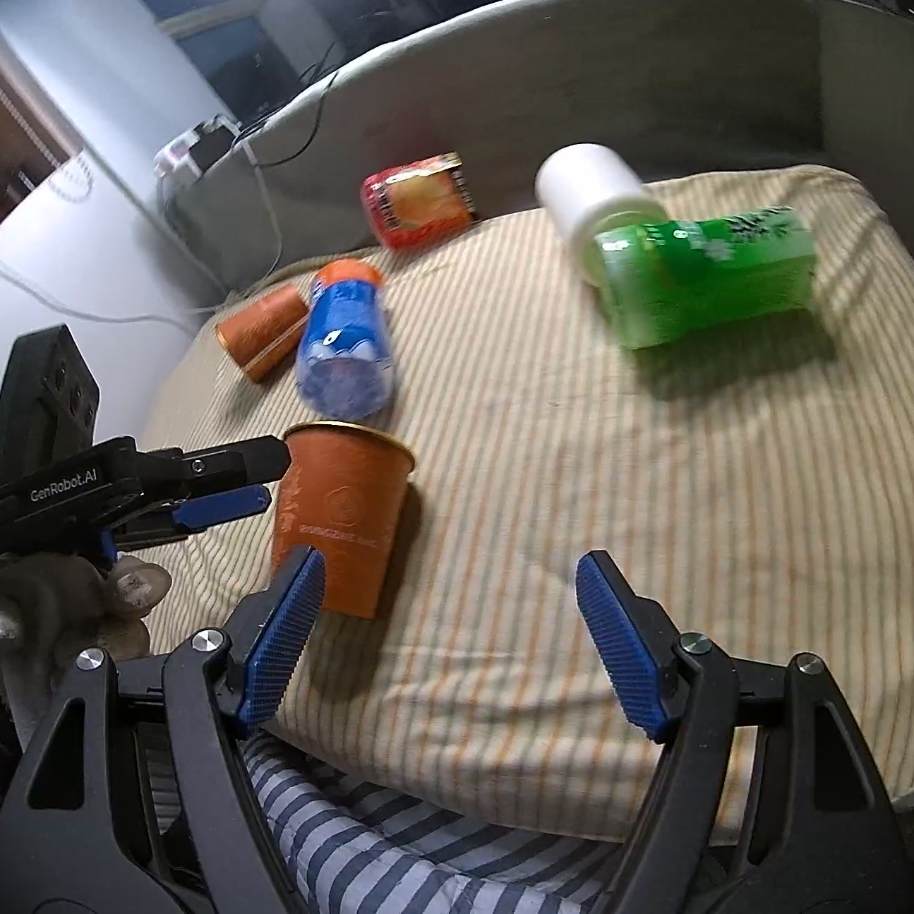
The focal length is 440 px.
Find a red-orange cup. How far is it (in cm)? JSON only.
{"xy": [344, 485], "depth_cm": 18.7}
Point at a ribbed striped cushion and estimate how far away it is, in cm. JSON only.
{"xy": [803, 482], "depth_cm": 14.4}
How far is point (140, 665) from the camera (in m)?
0.06
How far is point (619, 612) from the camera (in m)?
0.09
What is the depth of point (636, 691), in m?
0.07
